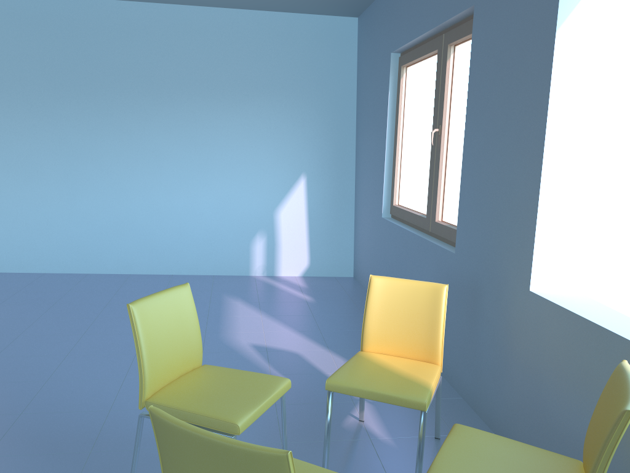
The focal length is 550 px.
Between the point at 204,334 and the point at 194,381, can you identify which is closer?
the point at 194,381

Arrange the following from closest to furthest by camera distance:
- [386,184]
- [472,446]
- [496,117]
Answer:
[472,446]
[496,117]
[386,184]

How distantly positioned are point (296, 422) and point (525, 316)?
111 centimetres

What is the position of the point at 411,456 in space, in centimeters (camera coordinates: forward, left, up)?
(227, -40, -91)

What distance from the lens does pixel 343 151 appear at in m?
5.32

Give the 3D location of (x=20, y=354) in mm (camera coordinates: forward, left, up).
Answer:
(3175, 1713, -686)

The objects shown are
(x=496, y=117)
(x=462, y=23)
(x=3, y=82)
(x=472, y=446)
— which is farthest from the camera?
(x=3, y=82)

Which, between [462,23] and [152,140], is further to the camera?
[152,140]

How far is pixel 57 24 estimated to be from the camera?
4.89 metres

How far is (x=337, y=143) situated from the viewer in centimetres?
531

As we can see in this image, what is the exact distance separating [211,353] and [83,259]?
243cm

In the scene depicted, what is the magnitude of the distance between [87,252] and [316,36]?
2.98 metres

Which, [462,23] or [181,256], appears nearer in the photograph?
[462,23]

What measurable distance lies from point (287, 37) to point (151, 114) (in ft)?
4.85

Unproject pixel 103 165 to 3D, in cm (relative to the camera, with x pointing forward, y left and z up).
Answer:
(499, 194, 65)

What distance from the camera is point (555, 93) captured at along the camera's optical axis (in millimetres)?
2069

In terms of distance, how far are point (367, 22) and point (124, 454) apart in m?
4.09

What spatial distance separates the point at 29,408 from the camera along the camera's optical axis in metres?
2.55

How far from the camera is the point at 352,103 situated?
5.31 m

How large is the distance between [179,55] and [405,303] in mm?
3729

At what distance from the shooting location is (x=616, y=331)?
1718 millimetres

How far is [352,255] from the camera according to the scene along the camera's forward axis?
5363 millimetres

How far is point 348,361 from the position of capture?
2.26 meters
